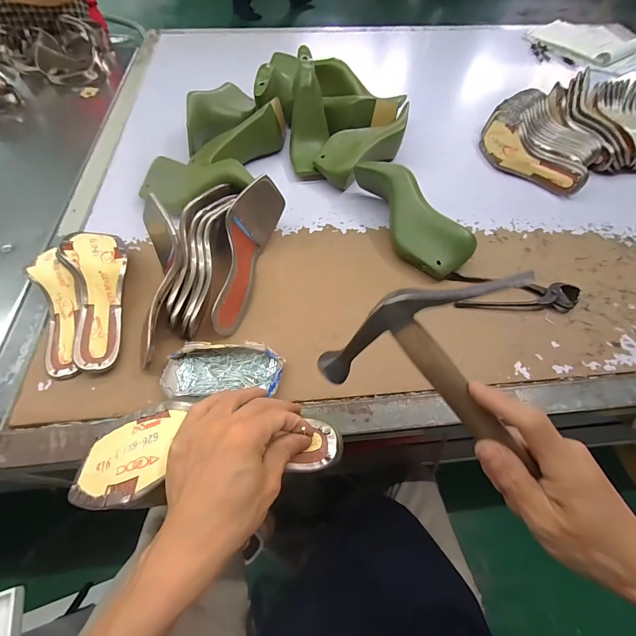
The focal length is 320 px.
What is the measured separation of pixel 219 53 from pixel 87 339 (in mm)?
913

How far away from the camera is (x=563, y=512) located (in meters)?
0.202

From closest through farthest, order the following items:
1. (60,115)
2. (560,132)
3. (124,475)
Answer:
(124,475) < (560,132) < (60,115)

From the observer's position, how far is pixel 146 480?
0.811 ft

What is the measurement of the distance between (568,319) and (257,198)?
471 millimetres

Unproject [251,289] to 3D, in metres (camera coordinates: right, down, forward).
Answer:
(-0.096, -0.041, 0.465)

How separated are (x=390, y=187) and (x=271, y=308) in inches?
10.44

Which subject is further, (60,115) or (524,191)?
(60,115)

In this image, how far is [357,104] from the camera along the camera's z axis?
2.022ft

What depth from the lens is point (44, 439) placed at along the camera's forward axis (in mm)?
357

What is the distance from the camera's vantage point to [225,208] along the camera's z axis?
0.442 m

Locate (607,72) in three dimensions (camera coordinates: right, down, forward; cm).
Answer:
(75.9, -64.4, 84.5)

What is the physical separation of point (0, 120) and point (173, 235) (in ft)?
2.194

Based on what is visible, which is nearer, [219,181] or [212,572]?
[212,572]

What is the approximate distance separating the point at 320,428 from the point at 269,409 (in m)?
0.060

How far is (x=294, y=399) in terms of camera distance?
0.385 meters

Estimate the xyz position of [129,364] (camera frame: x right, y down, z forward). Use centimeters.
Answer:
(-23.2, 5.7, 39.7)

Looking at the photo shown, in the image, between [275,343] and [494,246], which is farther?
[494,246]

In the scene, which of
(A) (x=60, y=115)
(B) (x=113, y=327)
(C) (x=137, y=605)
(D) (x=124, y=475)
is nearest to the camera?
(C) (x=137, y=605)

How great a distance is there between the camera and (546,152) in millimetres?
604

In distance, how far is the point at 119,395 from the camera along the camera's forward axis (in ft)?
1.238

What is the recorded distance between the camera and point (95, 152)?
0.606 metres

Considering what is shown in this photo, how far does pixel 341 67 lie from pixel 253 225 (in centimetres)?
45.2
